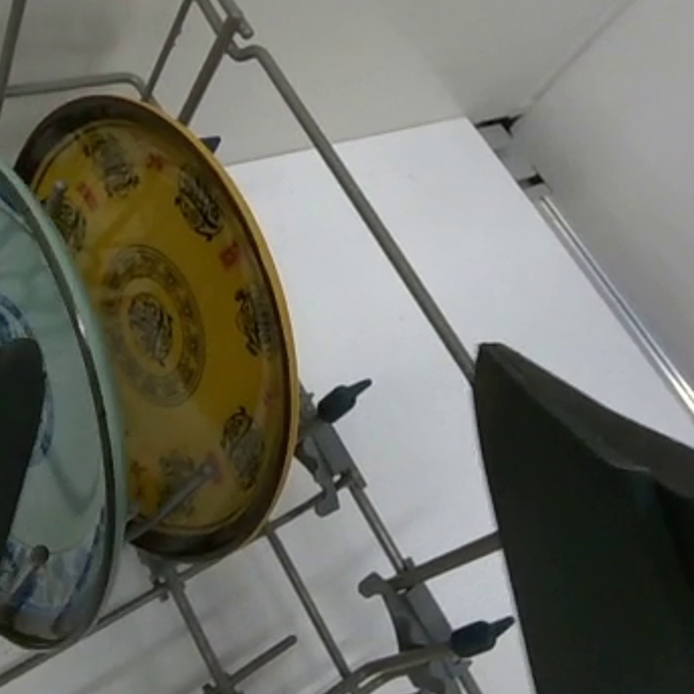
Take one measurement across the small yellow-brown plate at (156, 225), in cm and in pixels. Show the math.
Actual span ~ 14.0 cm
Edge pixels: (106, 95), (248, 538)
Apparent span = sqrt((248 - 106)**2 + (538 - 95)**2) = 465 px
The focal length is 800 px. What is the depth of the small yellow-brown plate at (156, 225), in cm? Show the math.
Depth = focal length * actual span / apparent span = 800 * 14.0 / 465 = 24.1 cm
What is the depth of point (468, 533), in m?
0.392
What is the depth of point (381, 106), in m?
0.494
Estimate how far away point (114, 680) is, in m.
0.278
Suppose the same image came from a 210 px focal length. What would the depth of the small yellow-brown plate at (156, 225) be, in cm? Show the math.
Depth = focal length * actual span / apparent span = 210 * 14.0 / 465 = 6.3 cm
